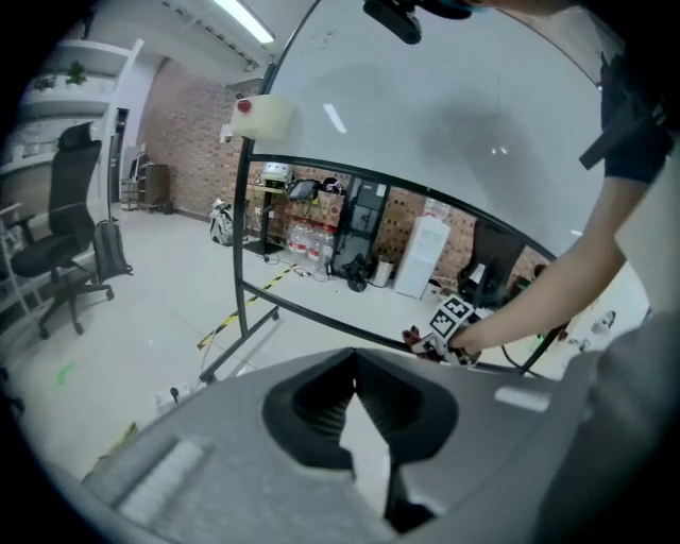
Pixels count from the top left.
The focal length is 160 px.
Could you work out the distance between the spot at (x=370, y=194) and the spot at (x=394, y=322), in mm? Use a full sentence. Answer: As the crow flies, the spot at (x=370, y=194) to the spot at (x=394, y=322) is 1038 millimetres.
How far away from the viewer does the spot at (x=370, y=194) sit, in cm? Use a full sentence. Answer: The estimated depth of the spot at (x=370, y=194) from the camera is 126.4 centimetres.
